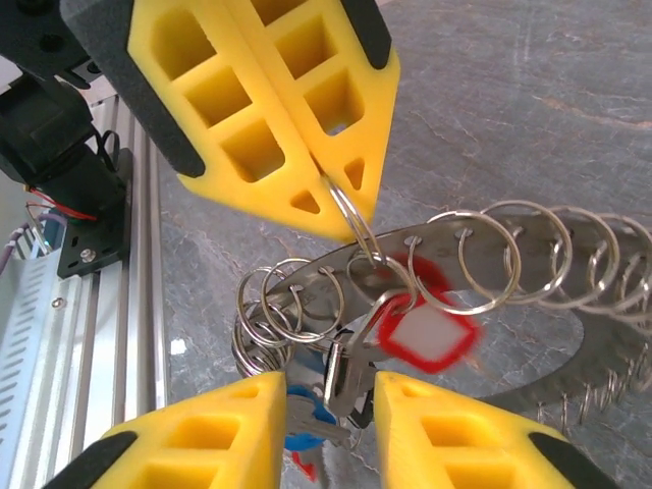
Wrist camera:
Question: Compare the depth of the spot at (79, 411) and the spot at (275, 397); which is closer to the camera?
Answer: spot at (275, 397)

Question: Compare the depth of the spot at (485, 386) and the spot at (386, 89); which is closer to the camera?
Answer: spot at (386, 89)

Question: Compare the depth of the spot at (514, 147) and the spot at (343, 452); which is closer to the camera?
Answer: spot at (343, 452)

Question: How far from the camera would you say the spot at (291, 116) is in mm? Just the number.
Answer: 79

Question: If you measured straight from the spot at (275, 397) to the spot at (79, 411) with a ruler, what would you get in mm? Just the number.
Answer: 279

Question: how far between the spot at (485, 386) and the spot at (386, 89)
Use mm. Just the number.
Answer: 200

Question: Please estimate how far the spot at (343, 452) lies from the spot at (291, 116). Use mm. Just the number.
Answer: 202

